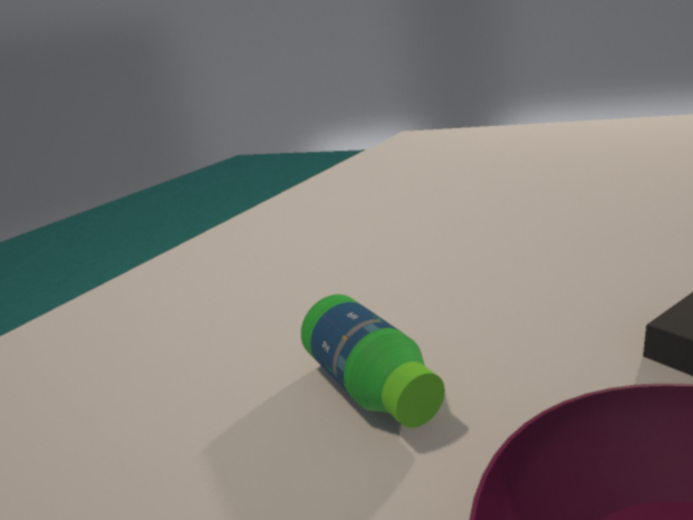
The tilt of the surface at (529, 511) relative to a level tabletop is 52 degrees.
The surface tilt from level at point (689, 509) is 0 degrees.
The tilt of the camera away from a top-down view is 68 degrees.
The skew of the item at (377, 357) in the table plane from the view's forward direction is 26 degrees.
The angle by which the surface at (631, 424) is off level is 58 degrees.
